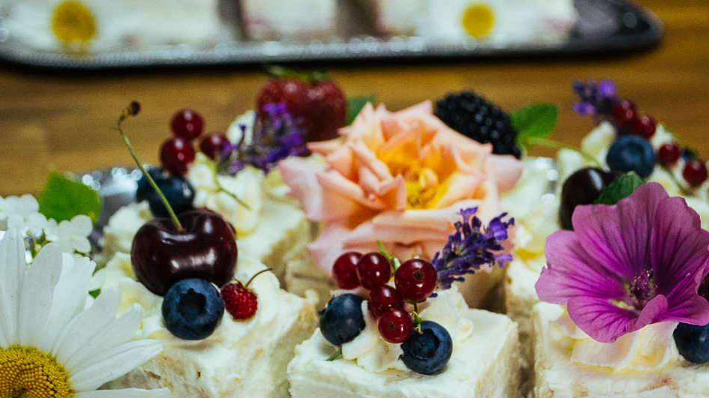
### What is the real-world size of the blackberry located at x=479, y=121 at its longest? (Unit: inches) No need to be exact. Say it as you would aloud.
One inch

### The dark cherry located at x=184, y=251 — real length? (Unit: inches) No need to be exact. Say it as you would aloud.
One inch

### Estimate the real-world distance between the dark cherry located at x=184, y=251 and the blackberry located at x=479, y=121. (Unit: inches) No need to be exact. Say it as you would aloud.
Four inches

